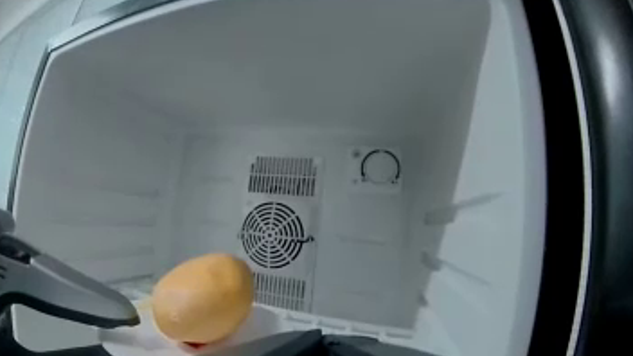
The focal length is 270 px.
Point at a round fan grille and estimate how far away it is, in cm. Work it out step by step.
Pixel: (274, 234)
Endpoints: (248, 211), (295, 258)
Span in the image = sqrt((295 - 248)**2 + (258 - 211)**2) = 66 px
Actual span ~ 8.2 cm
Depth = focal length * actual span / span in the image = 270 * 8.2 / 66 = 33.5 cm
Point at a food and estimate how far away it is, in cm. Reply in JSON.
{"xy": [200, 295], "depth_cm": 16.0}
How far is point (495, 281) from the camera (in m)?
0.10
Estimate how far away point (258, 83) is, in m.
0.23
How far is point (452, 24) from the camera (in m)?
0.12
